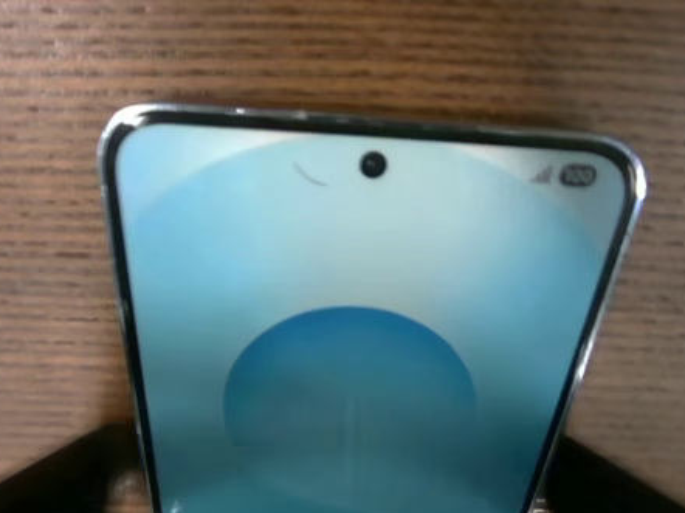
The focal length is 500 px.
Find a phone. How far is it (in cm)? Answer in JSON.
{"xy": [369, 261], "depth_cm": 6.8}
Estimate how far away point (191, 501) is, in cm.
8.9
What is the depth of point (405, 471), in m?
0.085
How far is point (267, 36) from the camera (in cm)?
6.6
